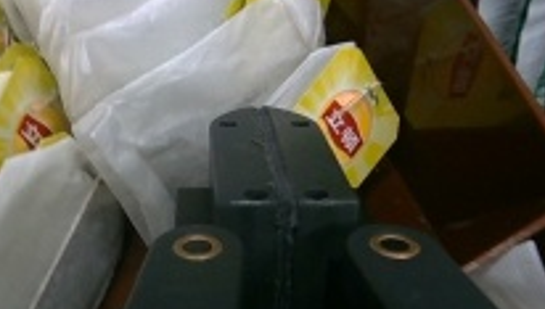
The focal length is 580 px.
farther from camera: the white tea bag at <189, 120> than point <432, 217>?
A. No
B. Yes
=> A.
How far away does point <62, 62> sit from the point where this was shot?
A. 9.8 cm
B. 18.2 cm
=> A.
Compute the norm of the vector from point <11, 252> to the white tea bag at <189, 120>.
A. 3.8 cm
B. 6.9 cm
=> A.
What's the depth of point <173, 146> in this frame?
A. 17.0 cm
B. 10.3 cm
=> B.
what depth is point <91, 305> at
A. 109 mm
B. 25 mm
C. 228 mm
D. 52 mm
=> A.
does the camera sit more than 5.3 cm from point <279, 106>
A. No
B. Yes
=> B.
